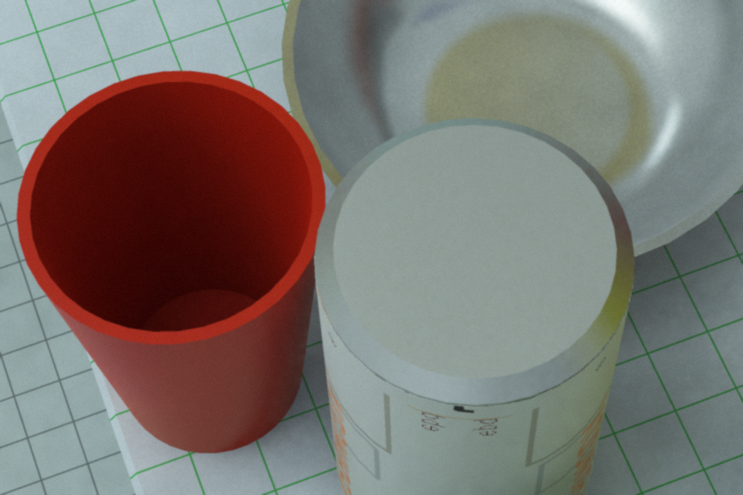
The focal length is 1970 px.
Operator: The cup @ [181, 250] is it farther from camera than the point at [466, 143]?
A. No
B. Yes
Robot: B. Yes
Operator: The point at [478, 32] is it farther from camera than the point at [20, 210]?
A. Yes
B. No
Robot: A. Yes
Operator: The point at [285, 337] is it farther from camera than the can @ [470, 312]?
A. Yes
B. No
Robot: A. Yes
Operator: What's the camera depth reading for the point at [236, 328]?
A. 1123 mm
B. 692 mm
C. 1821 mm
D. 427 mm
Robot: D. 427 mm
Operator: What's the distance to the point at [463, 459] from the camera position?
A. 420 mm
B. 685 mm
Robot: A. 420 mm
